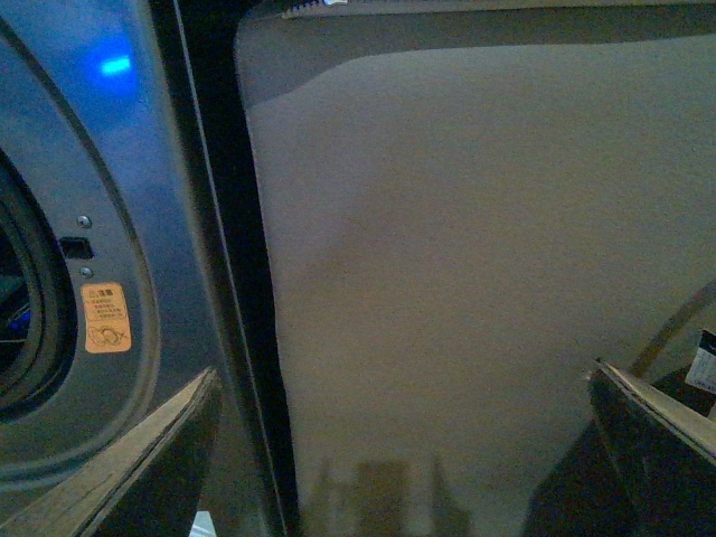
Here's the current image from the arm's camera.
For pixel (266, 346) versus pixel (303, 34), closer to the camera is pixel (303, 34).
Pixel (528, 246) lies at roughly 11.0 in from the camera.
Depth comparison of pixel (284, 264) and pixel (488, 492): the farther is pixel (488, 492).
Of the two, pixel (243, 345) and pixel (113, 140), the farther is pixel (243, 345).
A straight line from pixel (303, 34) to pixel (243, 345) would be 8.6 in long.
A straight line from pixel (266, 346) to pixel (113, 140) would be 7.5 in long.
